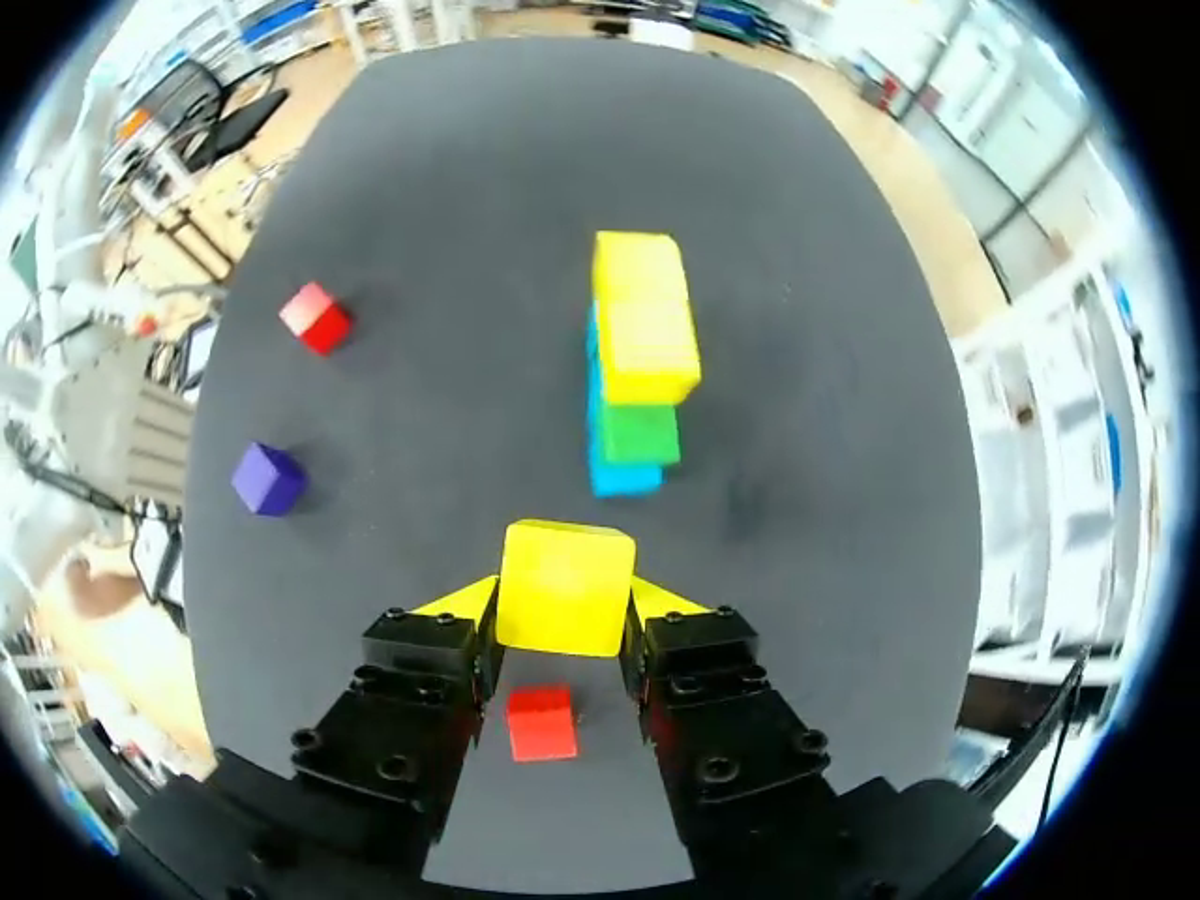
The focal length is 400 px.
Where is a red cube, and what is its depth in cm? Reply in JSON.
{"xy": [314, 317], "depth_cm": 18.9}
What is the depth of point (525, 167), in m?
0.259
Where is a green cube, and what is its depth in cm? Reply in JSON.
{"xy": [640, 435], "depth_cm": 15.2}
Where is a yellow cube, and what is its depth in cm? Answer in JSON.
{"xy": [565, 572], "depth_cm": 8.6}
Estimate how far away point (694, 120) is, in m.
0.290
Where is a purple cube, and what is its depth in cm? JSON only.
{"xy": [269, 479], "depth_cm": 16.6}
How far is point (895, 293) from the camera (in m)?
0.256
